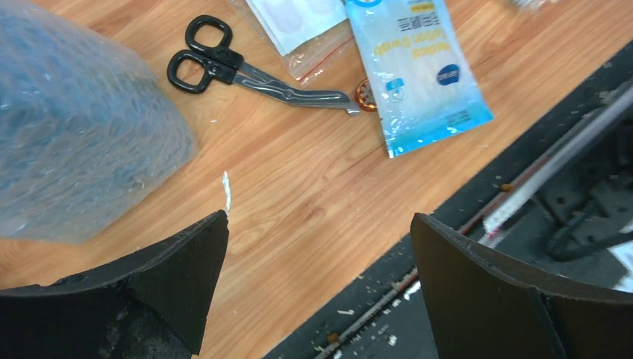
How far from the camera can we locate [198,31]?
24.8 cm

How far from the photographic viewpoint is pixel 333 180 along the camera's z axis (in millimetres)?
251

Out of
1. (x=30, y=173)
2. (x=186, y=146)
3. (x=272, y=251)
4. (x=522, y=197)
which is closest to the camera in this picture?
(x=30, y=173)

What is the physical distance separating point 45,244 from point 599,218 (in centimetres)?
42.5

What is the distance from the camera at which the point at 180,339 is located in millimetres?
100

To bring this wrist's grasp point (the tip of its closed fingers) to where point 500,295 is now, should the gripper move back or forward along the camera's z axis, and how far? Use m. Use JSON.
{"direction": "back", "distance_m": 0.072}

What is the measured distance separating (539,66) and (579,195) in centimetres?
11.7

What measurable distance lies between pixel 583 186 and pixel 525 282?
258mm

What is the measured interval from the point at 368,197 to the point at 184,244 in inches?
6.71

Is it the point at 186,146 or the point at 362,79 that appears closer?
the point at 186,146

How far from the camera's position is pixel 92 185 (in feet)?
0.550

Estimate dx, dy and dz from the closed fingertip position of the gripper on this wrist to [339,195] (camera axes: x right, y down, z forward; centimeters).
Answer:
(1.4, -0.7, 10.1)

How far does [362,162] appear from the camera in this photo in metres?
0.255

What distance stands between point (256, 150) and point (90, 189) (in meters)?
0.109

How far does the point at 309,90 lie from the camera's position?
0.253 meters

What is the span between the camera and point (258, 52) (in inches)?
9.93

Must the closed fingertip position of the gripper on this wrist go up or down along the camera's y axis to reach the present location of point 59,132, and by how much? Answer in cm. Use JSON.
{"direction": "up", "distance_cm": 3.7}

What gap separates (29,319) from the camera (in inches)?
1.90

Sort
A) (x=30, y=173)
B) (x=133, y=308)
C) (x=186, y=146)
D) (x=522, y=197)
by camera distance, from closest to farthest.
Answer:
(x=133, y=308)
(x=30, y=173)
(x=186, y=146)
(x=522, y=197)

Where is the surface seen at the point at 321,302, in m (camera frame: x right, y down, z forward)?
(-0.001, 0.090, 0.241)

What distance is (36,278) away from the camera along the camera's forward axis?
8.67 inches

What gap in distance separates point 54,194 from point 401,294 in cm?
22.9

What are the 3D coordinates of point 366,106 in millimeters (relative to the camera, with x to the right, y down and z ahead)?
(35, -59, 252)

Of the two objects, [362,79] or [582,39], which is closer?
[362,79]

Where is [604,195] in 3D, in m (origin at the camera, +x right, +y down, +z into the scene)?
(0.234, 0.011, 0.265)

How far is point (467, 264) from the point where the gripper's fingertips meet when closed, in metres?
0.071

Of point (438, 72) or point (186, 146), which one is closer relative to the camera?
point (186, 146)
